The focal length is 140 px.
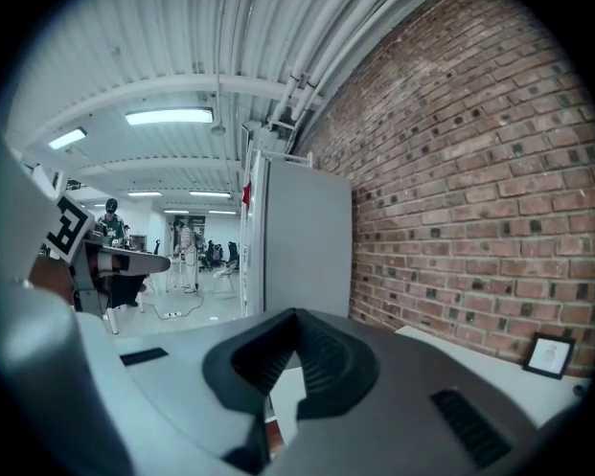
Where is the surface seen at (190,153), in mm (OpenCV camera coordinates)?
(-2248, -1770, 2366)

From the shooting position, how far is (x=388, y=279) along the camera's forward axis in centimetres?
62.1

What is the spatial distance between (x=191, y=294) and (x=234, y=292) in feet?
2.932

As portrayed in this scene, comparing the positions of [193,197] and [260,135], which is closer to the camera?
[260,135]

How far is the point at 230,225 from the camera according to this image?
3950 mm

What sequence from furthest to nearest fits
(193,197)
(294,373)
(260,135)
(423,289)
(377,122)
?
(193,197), (260,135), (377,122), (423,289), (294,373)

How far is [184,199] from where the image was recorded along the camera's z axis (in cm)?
383.6

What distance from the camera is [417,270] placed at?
489 mm

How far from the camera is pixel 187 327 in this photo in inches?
54.32

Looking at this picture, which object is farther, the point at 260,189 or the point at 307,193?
the point at 307,193

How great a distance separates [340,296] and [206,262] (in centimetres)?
396.2

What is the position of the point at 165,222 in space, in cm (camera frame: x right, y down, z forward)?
(-417.2, -48.9, 361.4)

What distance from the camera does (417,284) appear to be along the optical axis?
1.578ft

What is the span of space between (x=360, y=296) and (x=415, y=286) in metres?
0.349

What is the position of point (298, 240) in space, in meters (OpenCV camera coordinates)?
(0.004, 0.013, 0.663)

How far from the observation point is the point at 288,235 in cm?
64.4

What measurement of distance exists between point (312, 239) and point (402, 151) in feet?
2.039

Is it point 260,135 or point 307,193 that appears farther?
point 260,135

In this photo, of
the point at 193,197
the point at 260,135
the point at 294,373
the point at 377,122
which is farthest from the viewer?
the point at 193,197

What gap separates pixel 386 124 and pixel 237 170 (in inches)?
120.10

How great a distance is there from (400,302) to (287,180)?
2.526ft

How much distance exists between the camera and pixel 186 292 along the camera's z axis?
7.999 ft

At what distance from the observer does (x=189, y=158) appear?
246.1 centimetres
